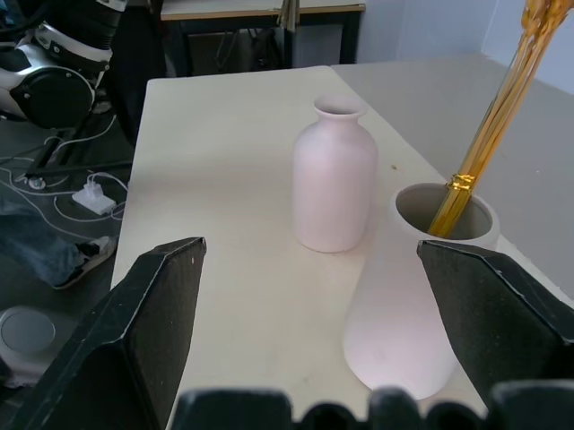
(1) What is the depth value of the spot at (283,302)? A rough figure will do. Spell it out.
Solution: three hundred millimetres
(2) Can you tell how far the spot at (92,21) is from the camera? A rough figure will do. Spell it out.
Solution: three hundred nineteen millimetres
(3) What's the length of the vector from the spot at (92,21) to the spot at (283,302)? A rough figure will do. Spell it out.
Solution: three hundred five millimetres
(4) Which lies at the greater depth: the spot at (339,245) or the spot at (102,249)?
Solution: the spot at (102,249)
